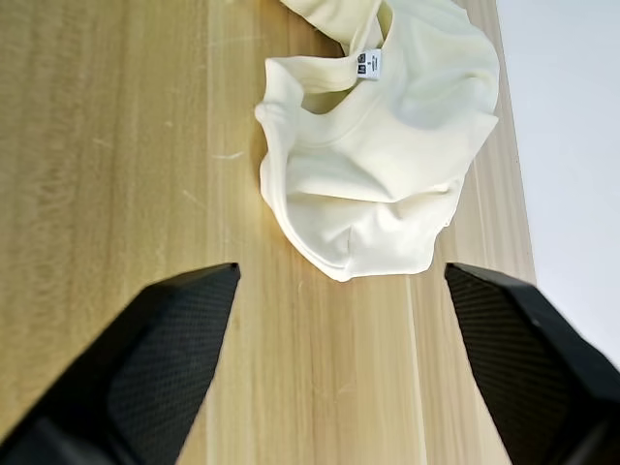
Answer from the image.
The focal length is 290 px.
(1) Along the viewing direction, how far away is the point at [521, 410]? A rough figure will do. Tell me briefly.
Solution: The point at [521, 410] has a depth from the camera of 6 cm.
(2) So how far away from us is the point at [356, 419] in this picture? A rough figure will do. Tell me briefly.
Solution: The point at [356, 419] appears at a camera distance of 22 cm.
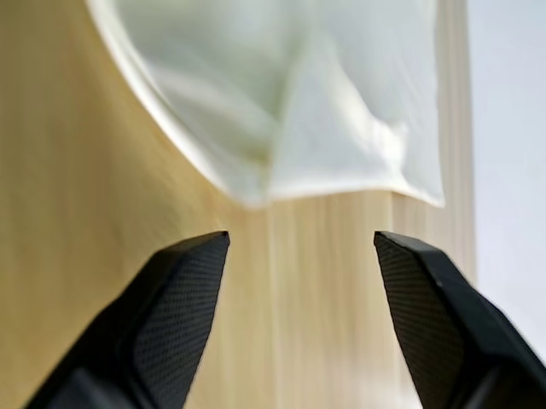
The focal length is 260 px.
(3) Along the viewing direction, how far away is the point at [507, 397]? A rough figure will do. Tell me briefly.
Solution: The point at [507, 397] has a depth from the camera of 5 cm.
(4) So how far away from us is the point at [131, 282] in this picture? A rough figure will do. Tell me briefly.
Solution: The point at [131, 282] appears at a camera distance of 6 cm.
